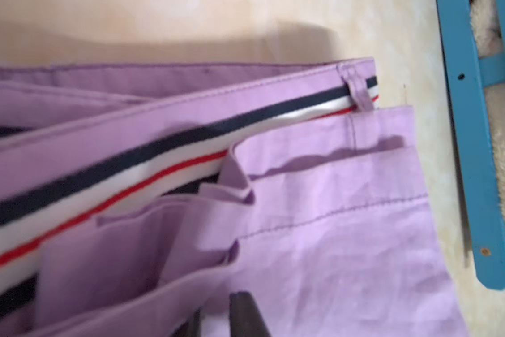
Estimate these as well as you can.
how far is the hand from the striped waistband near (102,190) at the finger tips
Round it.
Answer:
approx. 5 centimetres
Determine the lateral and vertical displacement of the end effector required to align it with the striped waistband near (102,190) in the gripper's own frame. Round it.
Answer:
3 centimetres to the left; 4 centimetres up
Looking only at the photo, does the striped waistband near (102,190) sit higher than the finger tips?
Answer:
yes
